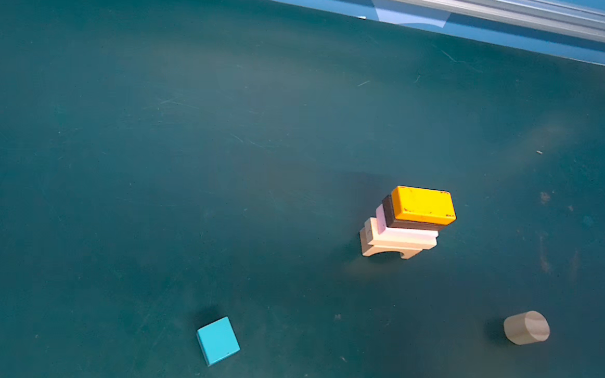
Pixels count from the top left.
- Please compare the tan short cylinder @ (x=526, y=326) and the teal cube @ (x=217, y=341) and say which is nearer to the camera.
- the teal cube
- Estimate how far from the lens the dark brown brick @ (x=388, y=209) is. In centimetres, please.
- 36.4 centimetres
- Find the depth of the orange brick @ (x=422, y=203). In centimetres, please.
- 35.7 centimetres
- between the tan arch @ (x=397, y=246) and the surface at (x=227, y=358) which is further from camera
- the tan arch @ (x=397, y=246)
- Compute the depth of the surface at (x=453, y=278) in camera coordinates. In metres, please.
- 0.436 metres
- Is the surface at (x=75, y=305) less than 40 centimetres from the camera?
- yes
